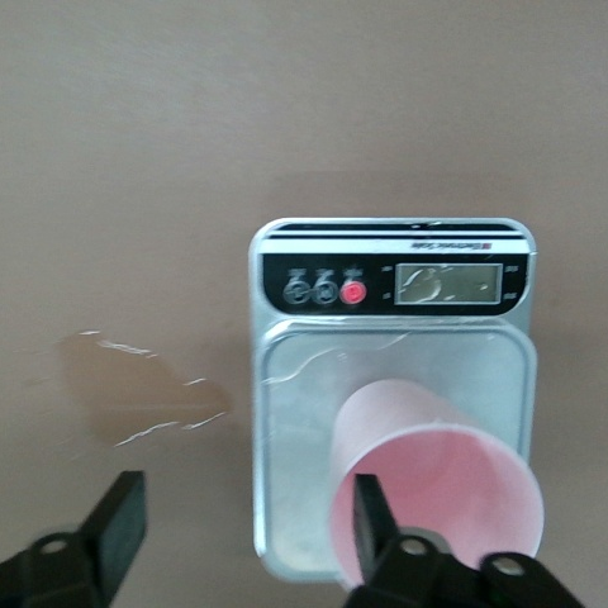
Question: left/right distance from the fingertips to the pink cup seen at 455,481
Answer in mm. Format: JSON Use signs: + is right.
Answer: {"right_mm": 93}

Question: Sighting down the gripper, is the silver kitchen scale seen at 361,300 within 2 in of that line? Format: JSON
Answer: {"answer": false}

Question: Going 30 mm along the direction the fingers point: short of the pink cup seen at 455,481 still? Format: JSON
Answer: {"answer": true}

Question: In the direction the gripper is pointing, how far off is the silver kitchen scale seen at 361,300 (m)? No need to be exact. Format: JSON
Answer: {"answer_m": 0.10}

